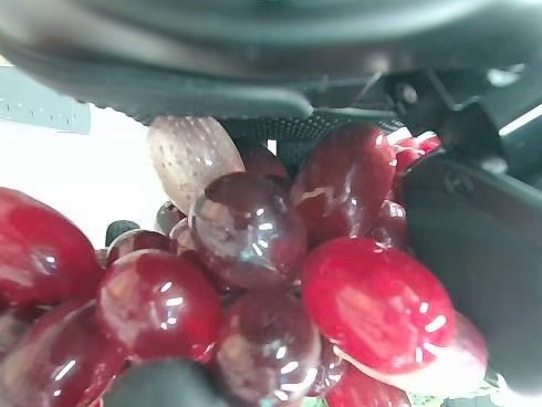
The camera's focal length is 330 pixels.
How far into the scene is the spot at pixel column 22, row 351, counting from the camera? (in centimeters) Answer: Approx. 5.2 cm.
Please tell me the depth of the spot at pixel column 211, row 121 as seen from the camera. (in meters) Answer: Approx. 0.070 m.
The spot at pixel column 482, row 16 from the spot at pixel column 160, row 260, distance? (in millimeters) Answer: Approx. 55 mm.
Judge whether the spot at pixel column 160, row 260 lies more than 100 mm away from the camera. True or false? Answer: False.
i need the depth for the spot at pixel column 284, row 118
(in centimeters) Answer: Approx. 7.6 cm.
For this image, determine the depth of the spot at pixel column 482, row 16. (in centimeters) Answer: Approx. 3.9 cm.
